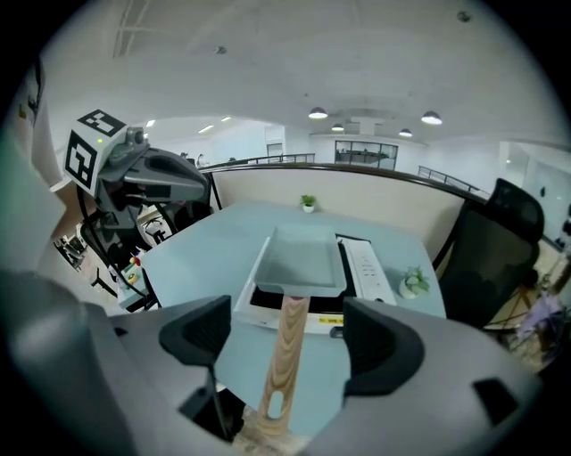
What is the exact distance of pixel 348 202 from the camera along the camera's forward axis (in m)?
0.688

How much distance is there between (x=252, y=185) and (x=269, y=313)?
0.898 m

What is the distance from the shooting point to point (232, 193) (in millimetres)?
1118

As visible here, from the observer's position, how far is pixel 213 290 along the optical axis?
1.169 ft

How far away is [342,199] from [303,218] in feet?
0.777

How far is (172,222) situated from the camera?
2.798 feet

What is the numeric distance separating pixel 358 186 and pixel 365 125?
631.2 centimetres

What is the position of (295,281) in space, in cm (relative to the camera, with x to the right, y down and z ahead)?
(1.8, 10.5, 25.6)

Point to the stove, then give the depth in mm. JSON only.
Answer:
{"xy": [366, 267], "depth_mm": 304}

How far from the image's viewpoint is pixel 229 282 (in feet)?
1.258

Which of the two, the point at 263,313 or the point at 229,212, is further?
the point at 229,212

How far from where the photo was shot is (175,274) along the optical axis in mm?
402

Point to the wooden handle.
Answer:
(283,356)

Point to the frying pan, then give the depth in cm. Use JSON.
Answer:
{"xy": [300, 258], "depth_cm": 31.0}

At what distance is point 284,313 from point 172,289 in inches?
16.69

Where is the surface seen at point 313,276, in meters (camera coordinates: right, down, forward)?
(0.055, 0.098, 0.265)

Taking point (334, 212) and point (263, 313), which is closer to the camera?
point (263, 313)

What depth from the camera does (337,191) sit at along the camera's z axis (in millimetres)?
687

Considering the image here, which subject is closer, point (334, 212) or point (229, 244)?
point (229, 244)

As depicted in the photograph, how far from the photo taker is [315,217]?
720mm
